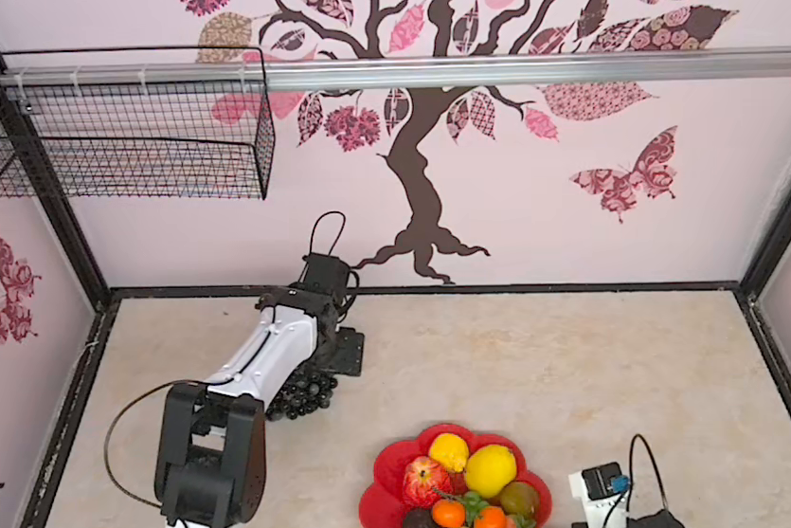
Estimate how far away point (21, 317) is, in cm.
103.6
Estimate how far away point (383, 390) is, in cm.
109.6
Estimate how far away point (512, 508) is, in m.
0.90
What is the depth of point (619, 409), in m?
1.09
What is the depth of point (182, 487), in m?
0.65
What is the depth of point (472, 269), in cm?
123.9
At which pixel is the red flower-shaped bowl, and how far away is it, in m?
(382, 508), 0.937 m
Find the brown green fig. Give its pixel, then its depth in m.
(518, 498), 0.908 m
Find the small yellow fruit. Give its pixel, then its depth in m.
(448, 447), 0.961 m
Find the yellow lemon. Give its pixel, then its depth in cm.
(491, 469), 93.2 cm
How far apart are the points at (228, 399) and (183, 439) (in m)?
0.06
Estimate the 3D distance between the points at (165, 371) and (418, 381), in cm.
41.6
